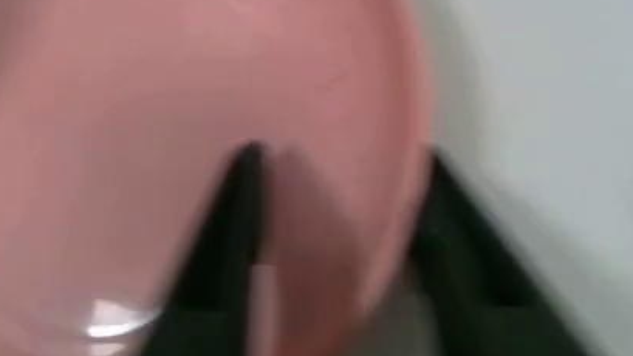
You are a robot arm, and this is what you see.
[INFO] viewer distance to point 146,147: 15.2 centimetres
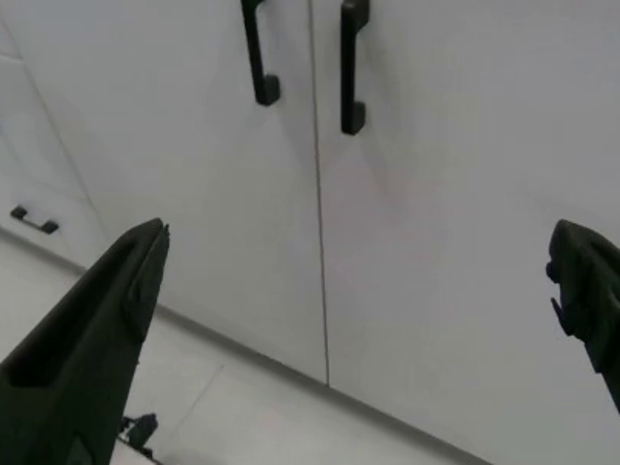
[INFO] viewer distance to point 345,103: 35.6 centimetres
